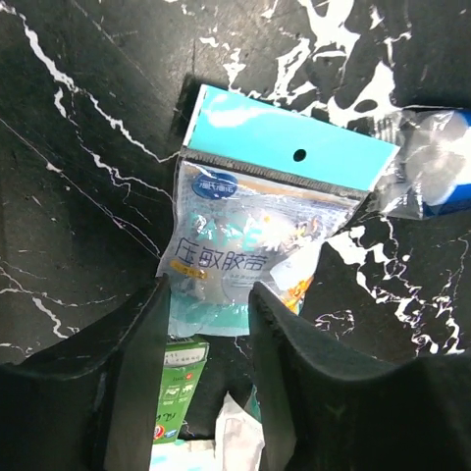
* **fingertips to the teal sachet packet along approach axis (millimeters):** 11
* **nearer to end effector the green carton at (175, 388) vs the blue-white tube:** green carton
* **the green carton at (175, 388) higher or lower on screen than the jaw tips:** lower
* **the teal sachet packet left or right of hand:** right
